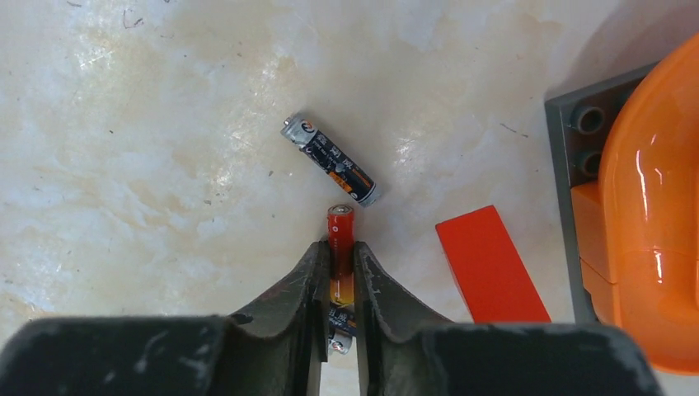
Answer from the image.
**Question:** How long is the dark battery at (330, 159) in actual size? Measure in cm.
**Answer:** 4 centimeters

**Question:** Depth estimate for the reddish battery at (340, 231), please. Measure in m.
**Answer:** 0.14 meters

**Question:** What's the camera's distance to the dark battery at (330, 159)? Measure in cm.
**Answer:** 13 centimeters

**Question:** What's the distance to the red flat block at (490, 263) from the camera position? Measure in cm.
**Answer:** 14 centimeters

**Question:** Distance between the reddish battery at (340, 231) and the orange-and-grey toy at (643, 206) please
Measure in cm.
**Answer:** 10 centimeters

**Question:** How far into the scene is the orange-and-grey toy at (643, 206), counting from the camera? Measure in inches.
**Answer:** 5 inches

